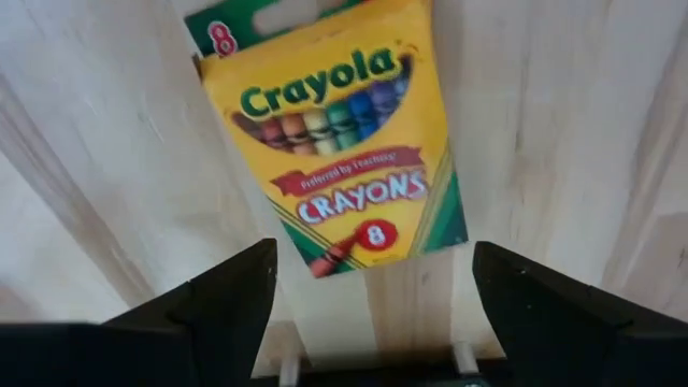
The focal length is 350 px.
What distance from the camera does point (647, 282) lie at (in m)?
0.178

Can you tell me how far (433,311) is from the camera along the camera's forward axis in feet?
0.627

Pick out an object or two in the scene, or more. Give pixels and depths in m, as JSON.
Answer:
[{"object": "pale wooden bench", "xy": [97, 161], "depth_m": 0.137}]

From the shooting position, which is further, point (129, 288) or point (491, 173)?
point (129, 288)

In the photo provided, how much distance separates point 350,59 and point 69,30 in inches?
3.54

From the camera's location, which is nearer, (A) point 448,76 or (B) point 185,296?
(B) point 185,296

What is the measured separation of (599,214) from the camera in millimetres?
152

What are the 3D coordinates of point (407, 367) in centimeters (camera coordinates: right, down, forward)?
(4.0, 10.8, 21.8)

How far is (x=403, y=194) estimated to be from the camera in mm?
134

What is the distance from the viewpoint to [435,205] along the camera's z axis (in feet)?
0.450

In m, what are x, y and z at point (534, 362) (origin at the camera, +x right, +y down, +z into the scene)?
(0.043, 0.038, 0.078)

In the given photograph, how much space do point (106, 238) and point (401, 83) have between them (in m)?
0.149

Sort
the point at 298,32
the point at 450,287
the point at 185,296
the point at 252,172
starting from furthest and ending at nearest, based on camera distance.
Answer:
the point at 450,287 > the point at 252,172 > the point at 298,32 > the point at 185,296

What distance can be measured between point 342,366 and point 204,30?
201mm

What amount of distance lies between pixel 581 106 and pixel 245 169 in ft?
0.416

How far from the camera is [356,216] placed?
5.46 inches

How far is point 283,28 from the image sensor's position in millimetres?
108

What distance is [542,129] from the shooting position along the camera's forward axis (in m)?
0.128
